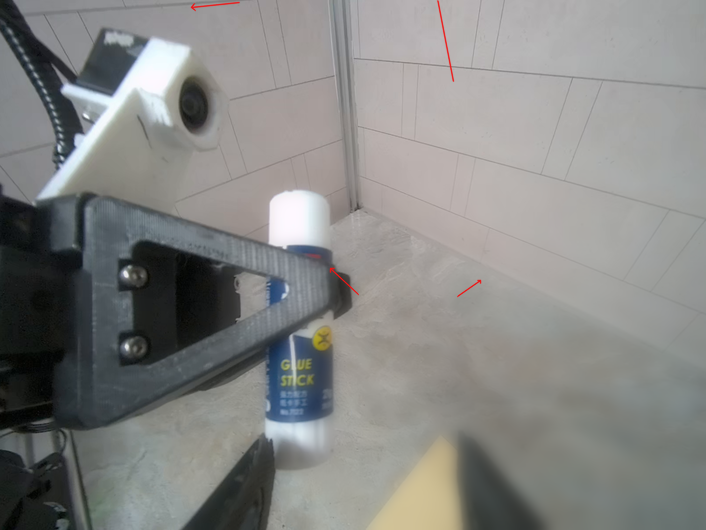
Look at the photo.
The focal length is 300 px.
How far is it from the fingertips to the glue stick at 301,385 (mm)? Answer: 28 mm.
